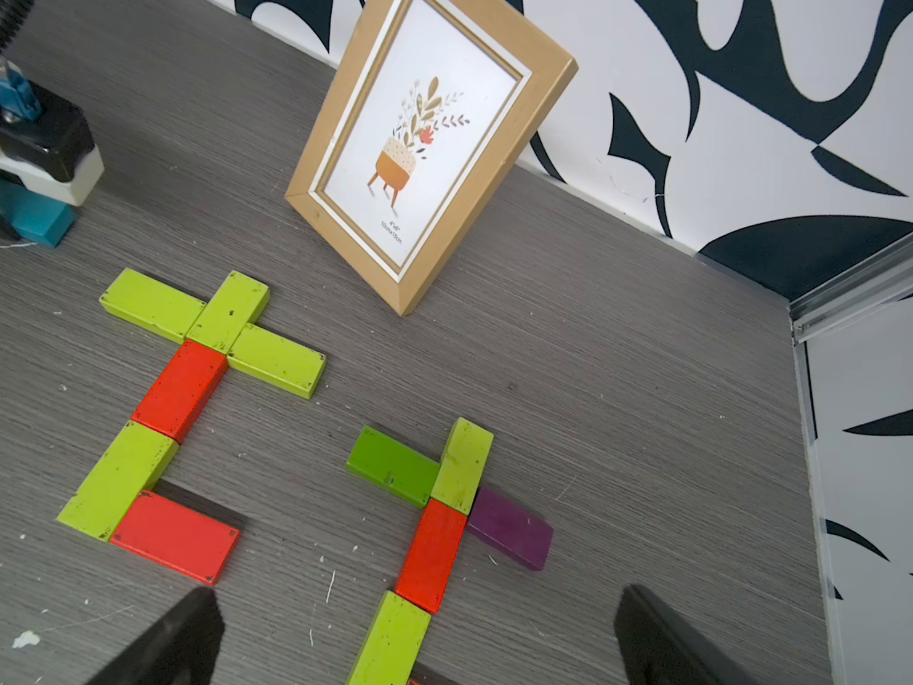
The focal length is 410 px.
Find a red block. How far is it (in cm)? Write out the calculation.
Pixel: (162, 531)
Edge pixels: (125, 515), (227, 559)
Span in pixels = sqrt((227 - 125)**2 + (559 - 515)**2) = 111 px
Actual span ~ 6.1 cm
Distance from the camera = focal length * actual span / span in pixels = 410 * 6.1 / 111 = 22.5 cm
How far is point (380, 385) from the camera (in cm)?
31.4
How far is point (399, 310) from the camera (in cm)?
32.5
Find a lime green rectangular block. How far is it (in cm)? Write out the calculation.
Pixel: (138, 298)
Edge pixels: (141, 326), (161, 282)
Span in pixels = sqrt((161 - 141)**2 + (326 - 282)**2) = 48 px
Actual span ~ 3.3 cm
Distance from the camera = focal length * actual span / span in pixels = 410 * 3.3 / 48 = 28.2 cm
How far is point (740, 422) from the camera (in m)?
0.386
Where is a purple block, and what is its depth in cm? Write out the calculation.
Pixel: (503, 524)
Edge pixels: (473, 505), (548, 552)
Span in pixels = sqrt((548 - 473)**2 + (552 - 505)**2) = 89 px
Actual span ~ 6.0 cm
Distance from the camera = focal length * actual span / span in pixels = 410 * 6.0 / 89 = 27.6 cm
